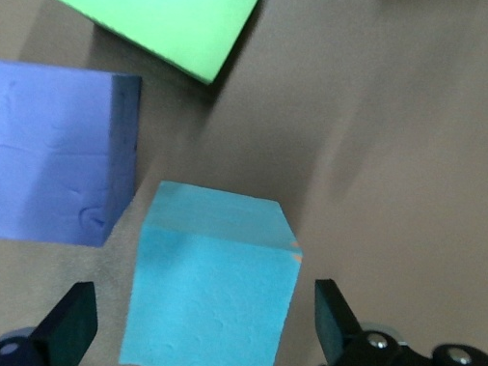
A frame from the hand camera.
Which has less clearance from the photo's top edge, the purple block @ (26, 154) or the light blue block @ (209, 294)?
the purple block
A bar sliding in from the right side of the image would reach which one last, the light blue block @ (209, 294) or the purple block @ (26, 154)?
the purple block
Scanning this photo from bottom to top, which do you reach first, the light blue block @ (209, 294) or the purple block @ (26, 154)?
the light blue block
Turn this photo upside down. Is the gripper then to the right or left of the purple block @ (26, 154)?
left
